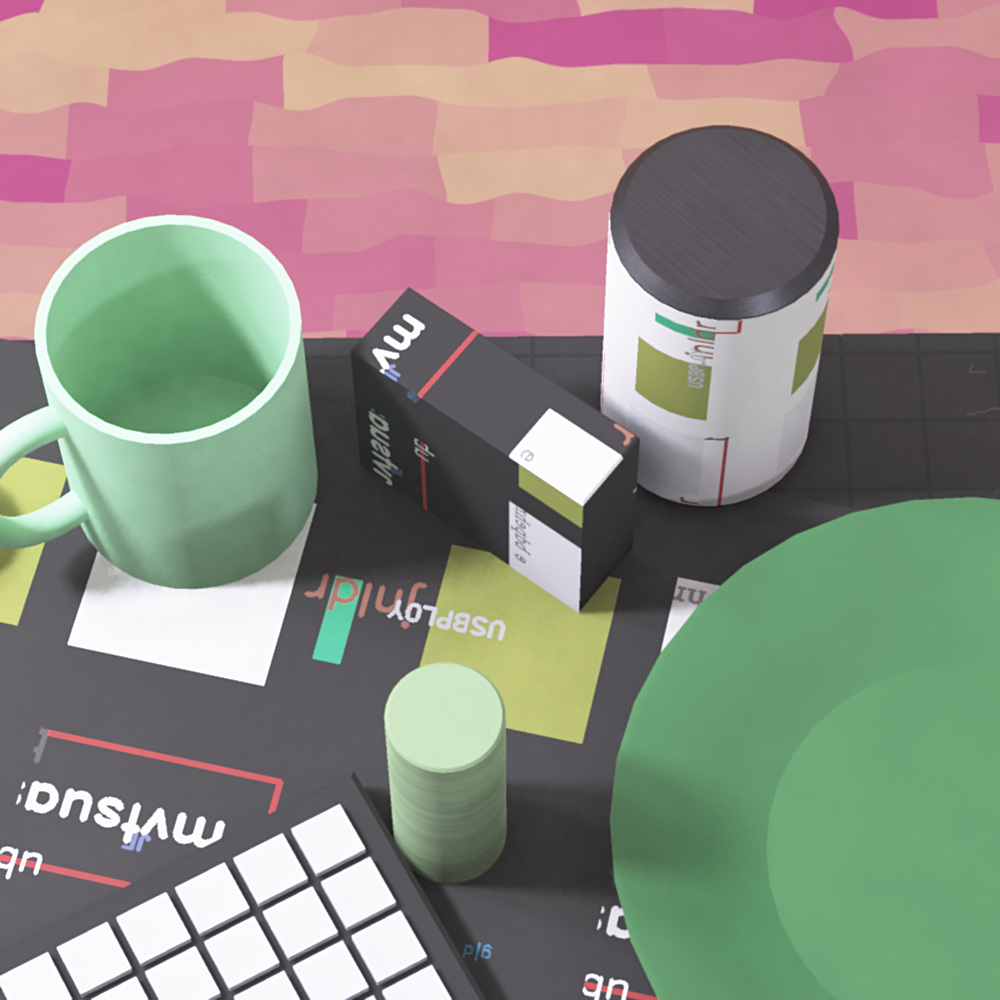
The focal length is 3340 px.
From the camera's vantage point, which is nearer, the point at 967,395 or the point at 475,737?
the point at 475,737

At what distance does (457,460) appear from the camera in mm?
1003

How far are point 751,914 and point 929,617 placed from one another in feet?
0.37

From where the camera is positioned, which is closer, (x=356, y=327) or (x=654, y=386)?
(x=654, y=386)

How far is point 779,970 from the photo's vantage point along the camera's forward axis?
3.181 ft

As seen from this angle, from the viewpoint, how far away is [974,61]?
76.50 inches

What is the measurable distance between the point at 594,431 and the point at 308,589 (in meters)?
0.11

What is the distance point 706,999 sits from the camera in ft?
3.13

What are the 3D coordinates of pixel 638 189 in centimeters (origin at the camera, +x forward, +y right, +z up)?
(95.9, 4.0, 8.9)

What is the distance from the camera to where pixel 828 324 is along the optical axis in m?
1.86

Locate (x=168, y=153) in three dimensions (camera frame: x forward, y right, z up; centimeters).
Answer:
(191.5, -19.0, 19.9)

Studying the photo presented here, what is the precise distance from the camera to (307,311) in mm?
1865

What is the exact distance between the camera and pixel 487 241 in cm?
188.7

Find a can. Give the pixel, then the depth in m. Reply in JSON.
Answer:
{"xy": [717, 310], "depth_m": 0.943}

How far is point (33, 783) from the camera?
3.300 ft

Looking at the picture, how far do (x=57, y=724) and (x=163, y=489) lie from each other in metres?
0.09

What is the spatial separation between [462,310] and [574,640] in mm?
852

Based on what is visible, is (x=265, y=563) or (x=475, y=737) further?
(x=265, y=563)
